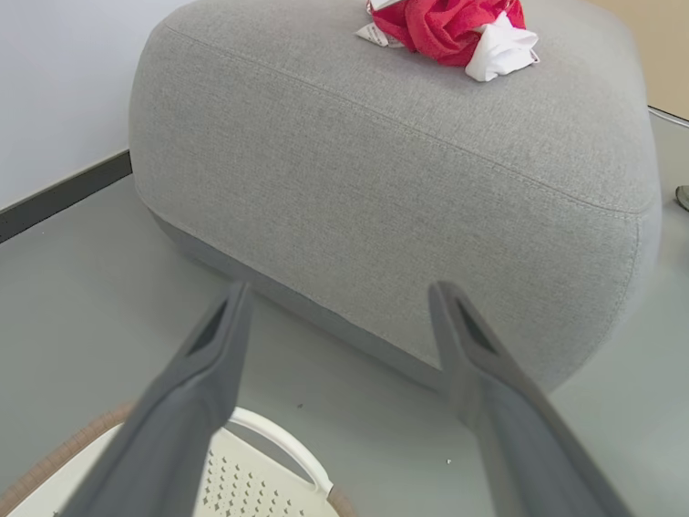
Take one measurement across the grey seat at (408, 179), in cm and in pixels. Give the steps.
Real span ≈ 51.9 cm
Edge pixels: (130, 159), (661, 198)
Apparent span = √((661 - 130)² + (198 - 159)²) = 532 px
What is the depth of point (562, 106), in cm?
38.9
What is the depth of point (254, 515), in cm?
33.2
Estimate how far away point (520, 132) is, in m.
0.36
